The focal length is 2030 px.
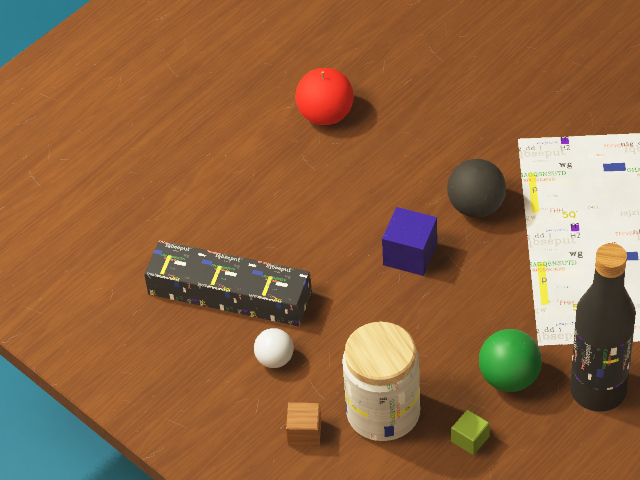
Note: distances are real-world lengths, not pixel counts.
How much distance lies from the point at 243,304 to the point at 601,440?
41.7cm

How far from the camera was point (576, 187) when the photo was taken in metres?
2.337

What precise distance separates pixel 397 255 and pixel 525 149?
23.0cm

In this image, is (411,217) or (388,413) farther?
(411,217)

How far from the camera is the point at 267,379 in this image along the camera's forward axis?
2195 millimetres

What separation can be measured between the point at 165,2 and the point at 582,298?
0.773m

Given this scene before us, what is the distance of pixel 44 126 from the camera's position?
244.0cm

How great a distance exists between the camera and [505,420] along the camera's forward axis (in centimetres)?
214.6

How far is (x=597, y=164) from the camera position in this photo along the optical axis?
235.7 cm

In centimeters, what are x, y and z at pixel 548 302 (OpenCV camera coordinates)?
(25.2, 6.9, 223.8)

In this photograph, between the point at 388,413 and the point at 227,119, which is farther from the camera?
the point at 227,119

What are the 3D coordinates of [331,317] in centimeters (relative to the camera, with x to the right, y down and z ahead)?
(1.3, 8.5, 224.2)

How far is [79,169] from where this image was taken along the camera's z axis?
2.395m

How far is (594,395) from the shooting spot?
212.5cm

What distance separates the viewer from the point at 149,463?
2.137m

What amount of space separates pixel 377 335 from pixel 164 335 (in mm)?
280

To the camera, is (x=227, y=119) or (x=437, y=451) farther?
(x=227, y=119)

